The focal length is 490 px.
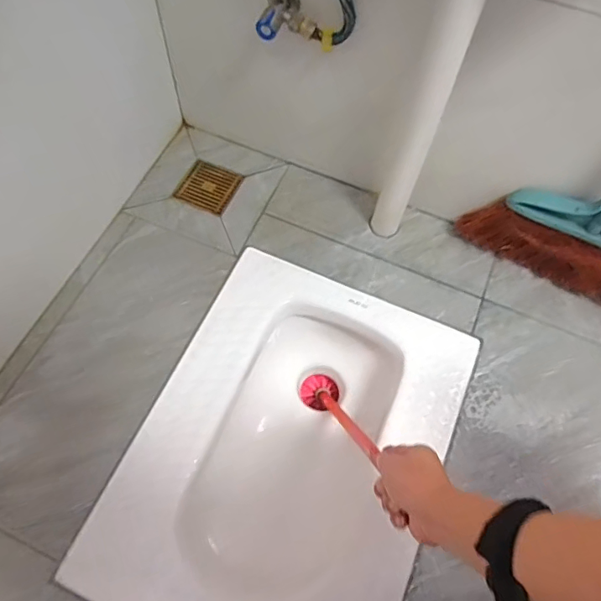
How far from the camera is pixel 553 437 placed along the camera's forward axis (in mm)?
713

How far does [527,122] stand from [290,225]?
40.9 cm

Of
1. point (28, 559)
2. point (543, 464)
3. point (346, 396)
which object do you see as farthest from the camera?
point (346, 396)

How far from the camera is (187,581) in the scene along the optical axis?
0.63 meters

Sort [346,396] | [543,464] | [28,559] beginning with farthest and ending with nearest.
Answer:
[346,396] > [543,464] > [28,559]

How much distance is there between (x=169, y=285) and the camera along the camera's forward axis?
806mm

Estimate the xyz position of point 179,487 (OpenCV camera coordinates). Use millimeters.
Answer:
(-169, 260, 684)

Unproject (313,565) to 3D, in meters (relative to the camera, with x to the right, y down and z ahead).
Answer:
(0.018, 0.360, 0.668)

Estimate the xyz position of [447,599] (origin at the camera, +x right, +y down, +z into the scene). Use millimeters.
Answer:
(185, 376, 618)

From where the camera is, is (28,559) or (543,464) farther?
(543,464)

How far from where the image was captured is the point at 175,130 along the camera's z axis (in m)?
0.94

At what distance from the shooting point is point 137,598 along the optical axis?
2.019 ft

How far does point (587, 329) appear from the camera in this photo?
31.47 inches

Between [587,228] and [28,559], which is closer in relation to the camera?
[28,559]

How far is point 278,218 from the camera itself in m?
0.88

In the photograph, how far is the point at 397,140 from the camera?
79.5 centimetres

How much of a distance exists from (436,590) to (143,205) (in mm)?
750

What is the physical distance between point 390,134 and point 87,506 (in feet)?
2.32

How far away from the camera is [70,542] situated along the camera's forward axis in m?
0.64

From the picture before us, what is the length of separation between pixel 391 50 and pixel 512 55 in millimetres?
175

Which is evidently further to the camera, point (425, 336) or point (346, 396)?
point (346, 396)

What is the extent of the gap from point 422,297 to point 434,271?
0.06 metres

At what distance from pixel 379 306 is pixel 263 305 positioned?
189mm
